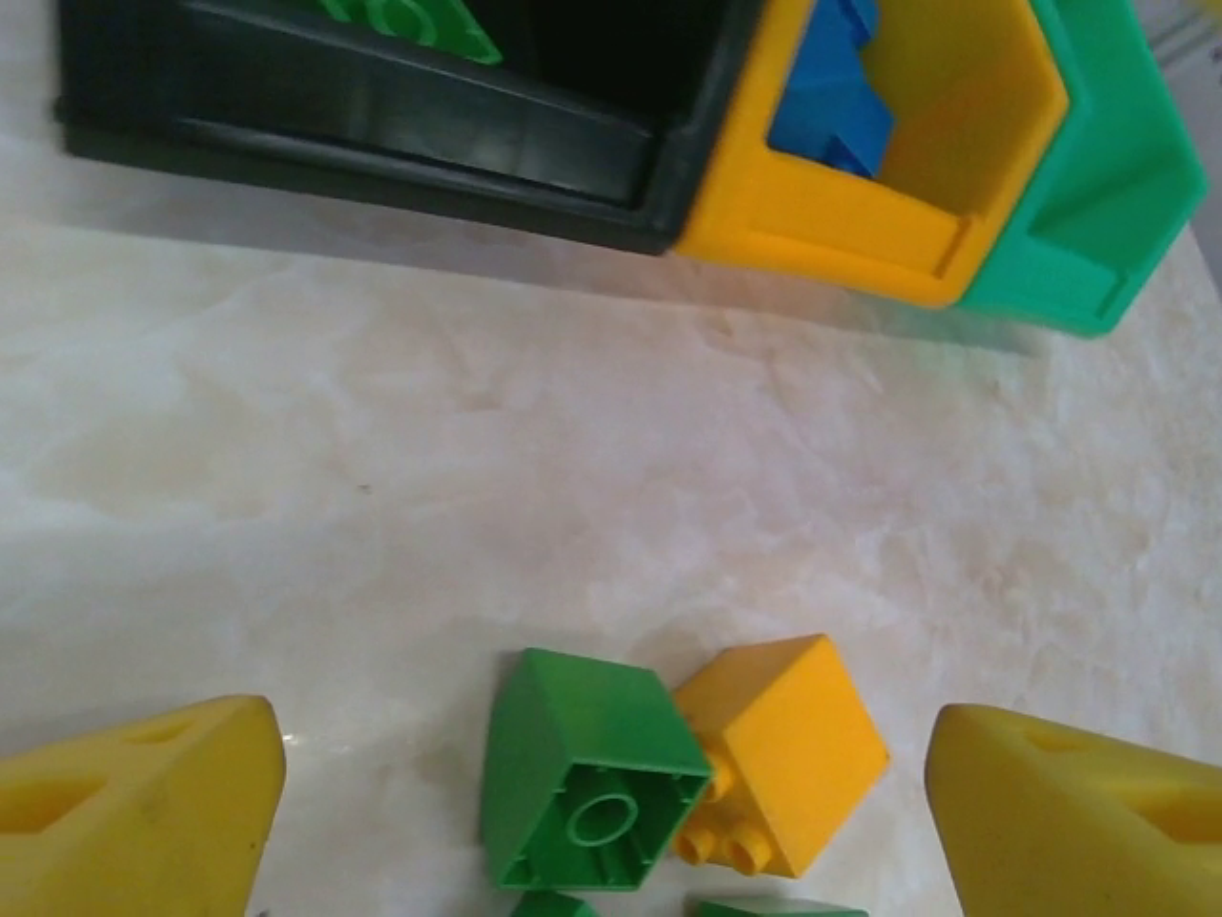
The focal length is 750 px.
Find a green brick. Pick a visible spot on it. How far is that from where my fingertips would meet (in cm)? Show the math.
Where the fingertips would meet: pixel (604, 739), depth: about 9.4 cm
Green brick: pixel (573, 736), depth: about 12.8 cm
Forward = object depth - fingertip depth = 12.8 - 9.4 = 3.4 cm
Right of the fingertips: about -0.5 cm
Down from the fingertips: about 1.2 cm
Straight-line distance = sqrt(forward^2 + right^2 + down^2) = sqrt(3.4^2 + (-0.5)^2 + 1.2^2) = 3.6 cm
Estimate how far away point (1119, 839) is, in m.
0.062
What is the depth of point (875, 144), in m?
0.236
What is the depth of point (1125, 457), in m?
0.363
